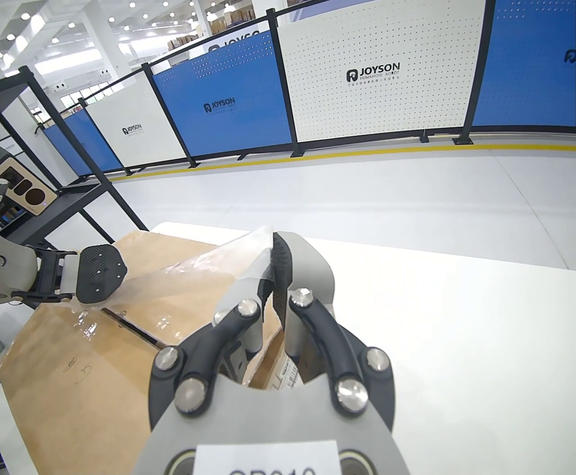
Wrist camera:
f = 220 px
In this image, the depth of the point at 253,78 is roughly 79 in.
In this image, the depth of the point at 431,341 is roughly 11 in.
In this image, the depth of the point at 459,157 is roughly 64 in.
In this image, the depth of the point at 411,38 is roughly 58 in.
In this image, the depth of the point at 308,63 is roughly 71 in.
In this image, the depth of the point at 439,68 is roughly 60 in.
